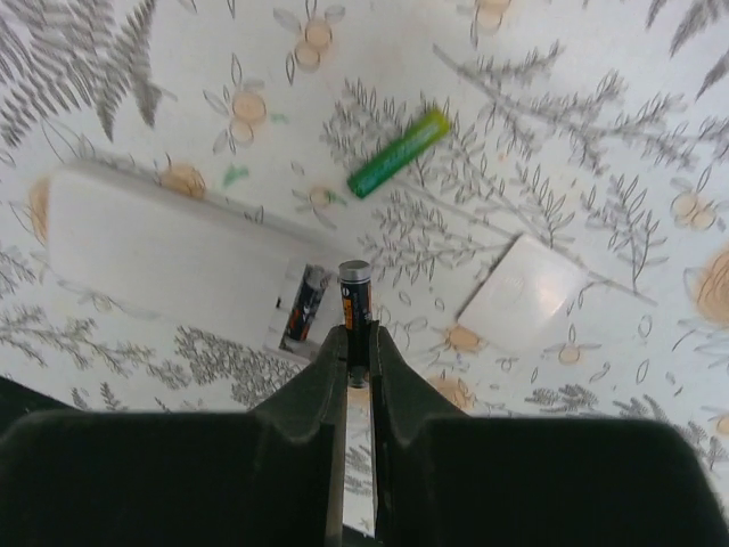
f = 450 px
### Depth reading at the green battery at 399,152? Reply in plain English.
The camera sees the green battery at 399,152 at a depth of 161 millimeters.

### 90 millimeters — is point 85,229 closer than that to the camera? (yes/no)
No

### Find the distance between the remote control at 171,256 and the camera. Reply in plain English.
The remote control at 171,256 lies at roughly 179 millimeters from the camera.

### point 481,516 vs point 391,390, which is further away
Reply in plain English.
Of point 481,516 and point 391,390, the more remote from the camera is point 391,390.

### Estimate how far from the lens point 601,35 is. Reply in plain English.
Seen from the camera, point 601,35 lies at a depth of 147 millimeters.

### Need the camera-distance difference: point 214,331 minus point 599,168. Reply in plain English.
Along the depth axis, point 214,331 lies beyond point 599,168 by 28 millimeters.

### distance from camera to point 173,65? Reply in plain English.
The distance from the camera to point 173,65 comes out to 163 millimeters.

